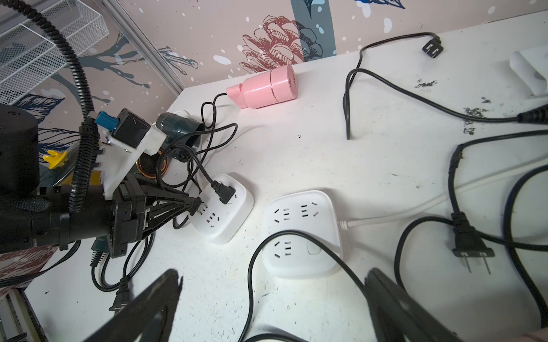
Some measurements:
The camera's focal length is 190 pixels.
**In this image, how far are the gripper's fingertips from the black plug at (471, 247)? Give it in m. No need to be exact.**
0.20

**whats the distance to the white power strip at (217, 220) from the gripper fingers
Give it in m. No need to be exact.**
0.23

